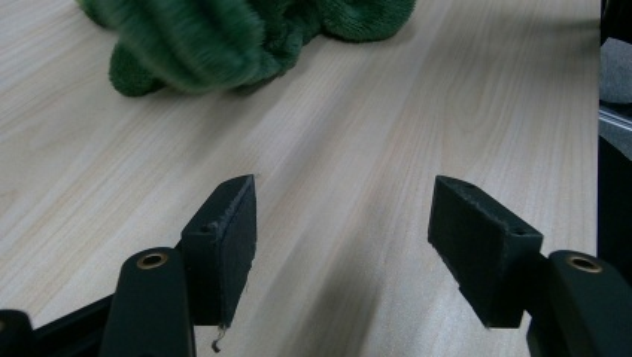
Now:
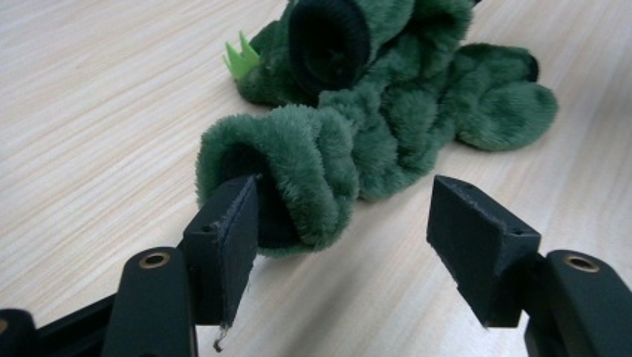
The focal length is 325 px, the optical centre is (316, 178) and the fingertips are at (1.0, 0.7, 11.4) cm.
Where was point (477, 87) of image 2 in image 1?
out of view
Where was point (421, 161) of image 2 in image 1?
[285, 45]
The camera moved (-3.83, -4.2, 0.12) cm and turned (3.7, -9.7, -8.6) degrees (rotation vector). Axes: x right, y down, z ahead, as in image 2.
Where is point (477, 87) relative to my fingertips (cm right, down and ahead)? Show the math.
Match in image 1: out of view, so can't triangulate
Depth ≈ 18.2 cm
Right of the camera = (x - centre x) × depth / focal length = (477 - 316) × 18.2 / 325 = 9.0 cm
Down from the camera = (y - centre y) × depth / focal length = (87 - 178) × 18.2 / 325 = -5.1 cm
Offset = (right, down, depth) - fingertips = (9.0, -5.1, 18.2) - (1.0, 0.7, 11.4) = (8.0, -5.8, 6.8) cm
Is that point where the fingertips would close? no
